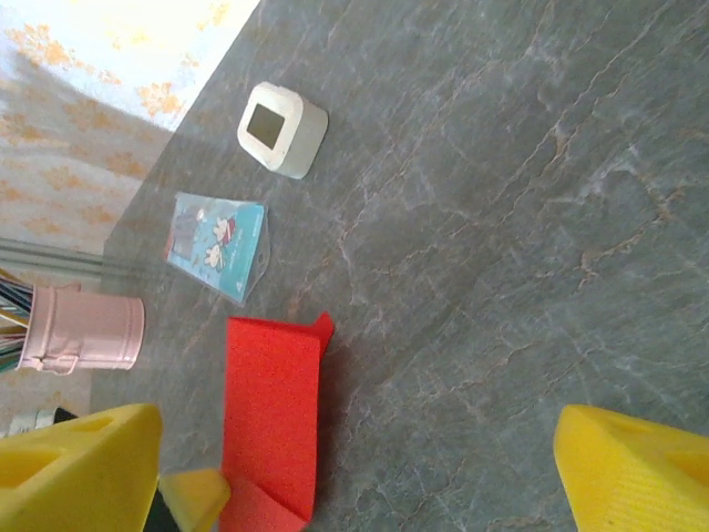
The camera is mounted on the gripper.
Input: how far the red paper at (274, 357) from gripper fingers
Round it.
Output: about 0.17 meters
